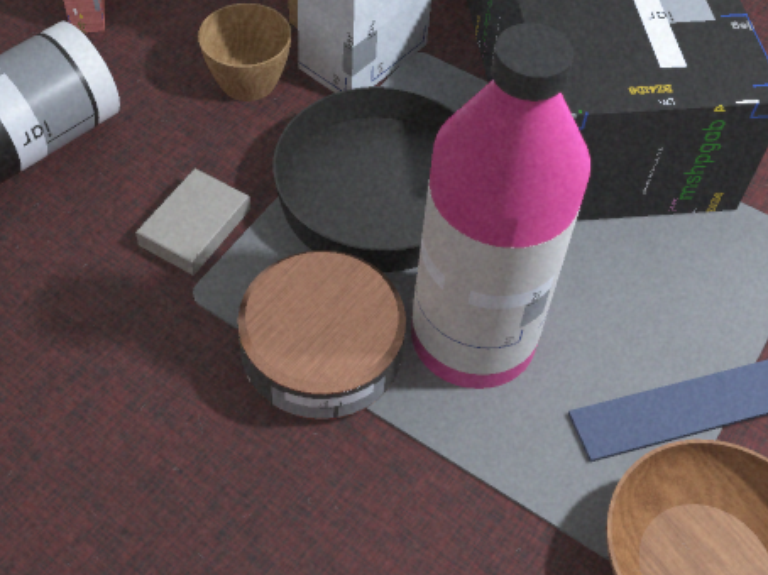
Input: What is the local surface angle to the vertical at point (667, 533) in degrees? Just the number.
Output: 90
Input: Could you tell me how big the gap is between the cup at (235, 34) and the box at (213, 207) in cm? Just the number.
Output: 6.4
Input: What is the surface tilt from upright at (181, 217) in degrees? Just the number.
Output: 90
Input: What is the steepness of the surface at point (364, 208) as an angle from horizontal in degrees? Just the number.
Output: 0
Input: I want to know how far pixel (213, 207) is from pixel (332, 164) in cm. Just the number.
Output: 7.9
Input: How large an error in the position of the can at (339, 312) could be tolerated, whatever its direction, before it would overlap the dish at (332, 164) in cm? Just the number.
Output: 0.9
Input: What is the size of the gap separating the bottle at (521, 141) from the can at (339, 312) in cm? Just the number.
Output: 0.6
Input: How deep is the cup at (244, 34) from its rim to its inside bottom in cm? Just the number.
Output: 3.5
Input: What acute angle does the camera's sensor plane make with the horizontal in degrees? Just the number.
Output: 34
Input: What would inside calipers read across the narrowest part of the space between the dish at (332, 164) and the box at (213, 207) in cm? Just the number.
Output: 1.6
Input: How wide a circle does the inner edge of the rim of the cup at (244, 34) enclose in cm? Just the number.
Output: 5.4
